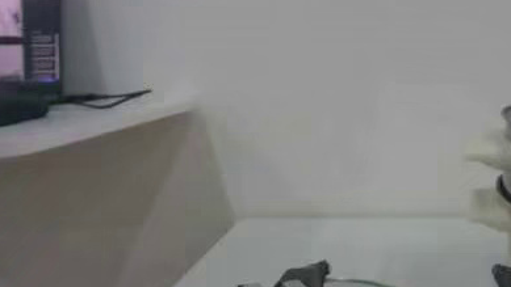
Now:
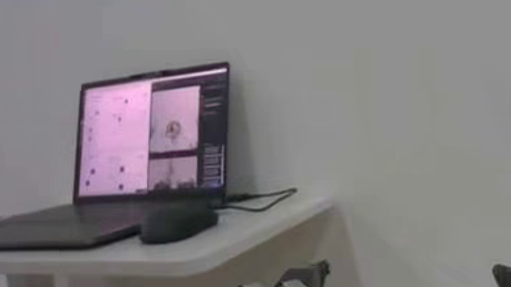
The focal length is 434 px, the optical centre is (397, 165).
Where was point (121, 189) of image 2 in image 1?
out of view
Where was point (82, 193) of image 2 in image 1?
out of view
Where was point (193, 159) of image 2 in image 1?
[17, 48]
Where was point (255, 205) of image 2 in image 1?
[99, 102]
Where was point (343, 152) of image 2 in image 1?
[203, 53]
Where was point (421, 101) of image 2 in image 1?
[287, 4]
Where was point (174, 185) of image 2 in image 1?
out of view
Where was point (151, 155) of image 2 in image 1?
out of view
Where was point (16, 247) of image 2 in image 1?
out of view
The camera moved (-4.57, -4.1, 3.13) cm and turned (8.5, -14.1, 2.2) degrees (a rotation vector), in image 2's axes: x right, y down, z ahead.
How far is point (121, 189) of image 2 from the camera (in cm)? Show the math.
Match in image 1: out of view, so can't triangulate
Depth: about 81.1 cm
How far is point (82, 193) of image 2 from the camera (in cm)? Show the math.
Match in image 1: out of view, so can't triangulate
Depth: about 84.2 cm
